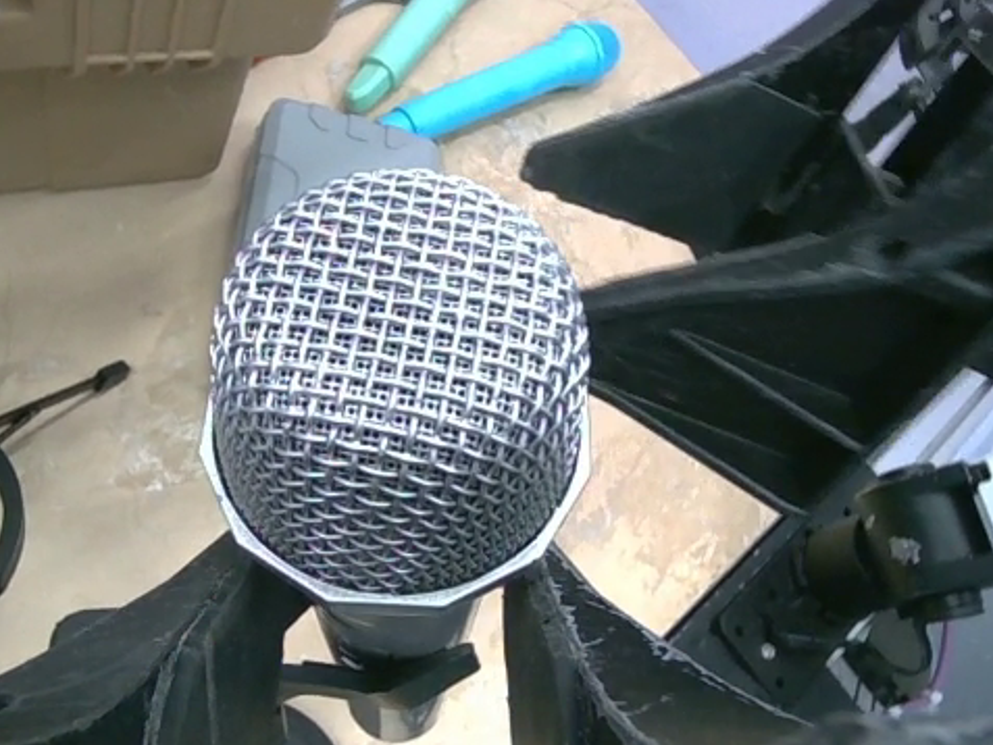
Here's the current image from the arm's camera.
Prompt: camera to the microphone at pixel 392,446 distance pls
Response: 8.5 cm

